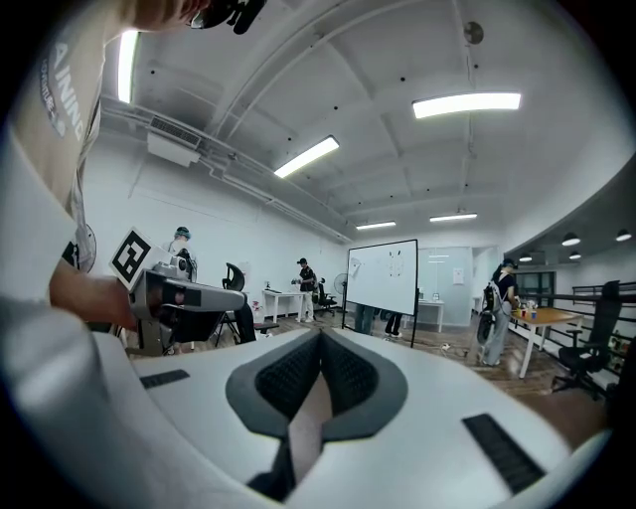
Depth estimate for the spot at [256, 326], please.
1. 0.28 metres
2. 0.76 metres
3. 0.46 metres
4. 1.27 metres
4.
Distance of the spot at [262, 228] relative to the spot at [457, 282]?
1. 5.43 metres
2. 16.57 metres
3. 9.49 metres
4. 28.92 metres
1.
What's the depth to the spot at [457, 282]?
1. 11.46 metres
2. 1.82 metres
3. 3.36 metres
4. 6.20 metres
3.
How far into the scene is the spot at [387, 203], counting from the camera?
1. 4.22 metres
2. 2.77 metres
1.
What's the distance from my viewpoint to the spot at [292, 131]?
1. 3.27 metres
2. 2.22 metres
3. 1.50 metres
2.
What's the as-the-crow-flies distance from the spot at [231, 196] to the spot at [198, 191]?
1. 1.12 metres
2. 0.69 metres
2.
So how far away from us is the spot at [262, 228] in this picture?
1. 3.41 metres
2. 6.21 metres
1.
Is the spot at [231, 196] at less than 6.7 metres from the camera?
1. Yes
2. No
1.
